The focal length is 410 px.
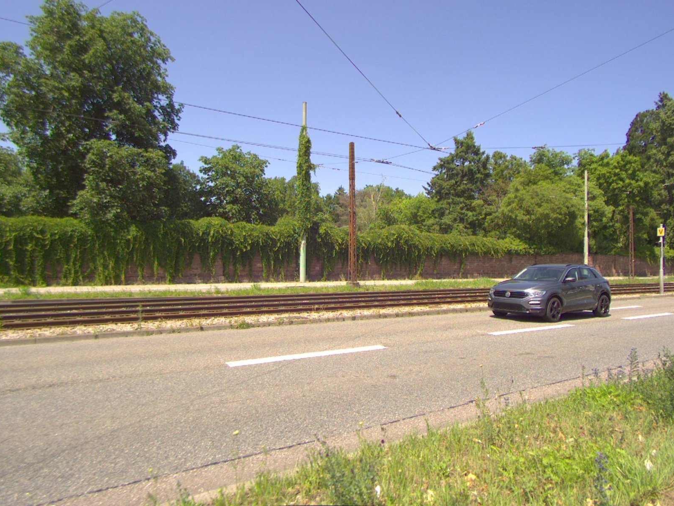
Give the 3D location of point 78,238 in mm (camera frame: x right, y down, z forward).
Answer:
(-11780, -653, 18573)

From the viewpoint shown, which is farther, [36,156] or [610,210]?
[610,210]

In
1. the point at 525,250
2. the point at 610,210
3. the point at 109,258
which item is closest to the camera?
the point at 109,258

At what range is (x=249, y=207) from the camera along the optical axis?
2584cm

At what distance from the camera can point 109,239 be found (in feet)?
63.0

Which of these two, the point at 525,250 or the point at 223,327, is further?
the point at 525,250

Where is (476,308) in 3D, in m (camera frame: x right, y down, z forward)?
(4.48, 1.72, 13.50)

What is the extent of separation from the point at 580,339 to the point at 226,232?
58.9ft

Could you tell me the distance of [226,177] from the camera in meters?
25.3

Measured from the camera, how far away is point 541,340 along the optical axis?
26.2 ft

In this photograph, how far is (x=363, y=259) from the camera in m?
27.8

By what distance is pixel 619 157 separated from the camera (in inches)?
1772

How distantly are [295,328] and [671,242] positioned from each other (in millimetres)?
66001

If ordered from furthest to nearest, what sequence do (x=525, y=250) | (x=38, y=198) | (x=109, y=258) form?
(x=525, y=250), (x=38, y=198), (x=109, y=258)

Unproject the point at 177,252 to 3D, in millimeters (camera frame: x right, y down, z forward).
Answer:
(-8208, -38, 21023)

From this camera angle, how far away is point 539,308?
1170 centimetres

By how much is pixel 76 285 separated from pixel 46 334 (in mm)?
11378

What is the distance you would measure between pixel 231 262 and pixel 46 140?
35.6 feet

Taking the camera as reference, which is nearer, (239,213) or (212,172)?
(212,172)

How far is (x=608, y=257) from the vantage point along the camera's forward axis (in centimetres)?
4683

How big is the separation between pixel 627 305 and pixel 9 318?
19.2 metres

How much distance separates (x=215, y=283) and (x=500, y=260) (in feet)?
84.1

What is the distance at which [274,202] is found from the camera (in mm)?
27158
